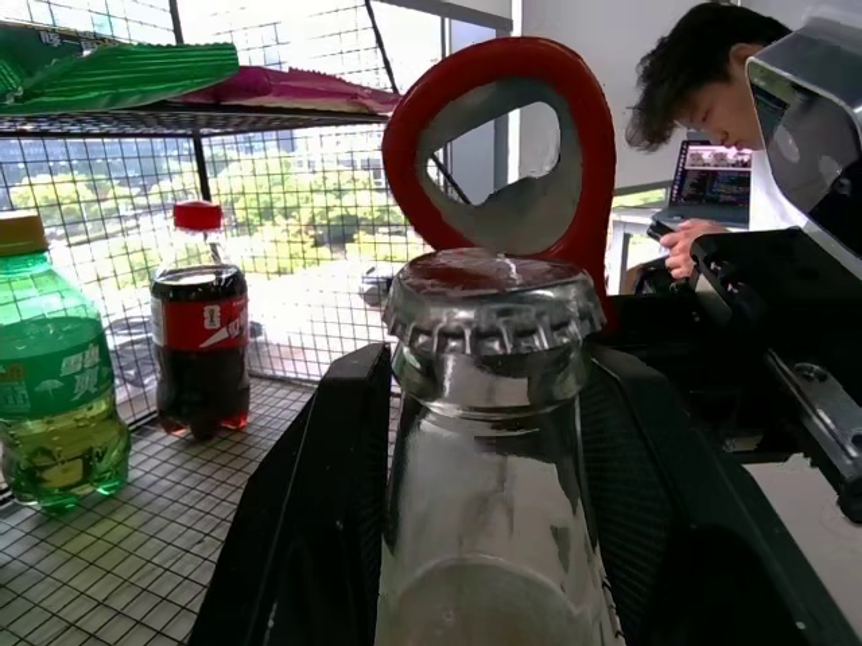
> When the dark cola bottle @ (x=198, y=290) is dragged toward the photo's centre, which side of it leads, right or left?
Right
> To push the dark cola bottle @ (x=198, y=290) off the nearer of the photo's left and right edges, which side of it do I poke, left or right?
Right
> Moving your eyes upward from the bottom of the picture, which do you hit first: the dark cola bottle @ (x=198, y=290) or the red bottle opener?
The dark cola bottle
